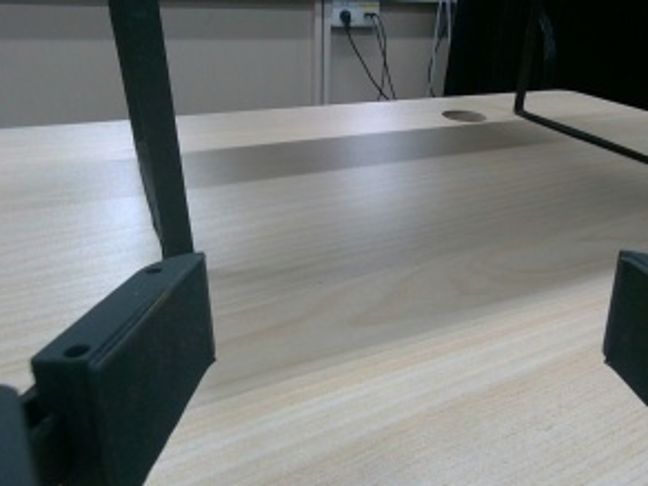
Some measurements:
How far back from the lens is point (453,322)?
~20.1 cm.

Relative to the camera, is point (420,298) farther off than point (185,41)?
No.

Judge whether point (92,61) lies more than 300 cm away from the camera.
No.

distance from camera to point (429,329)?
~19.7 cm.

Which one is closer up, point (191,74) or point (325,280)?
Point (325,280).

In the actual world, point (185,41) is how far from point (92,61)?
~25.1 cm.

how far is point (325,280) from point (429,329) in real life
~5.7 cm.

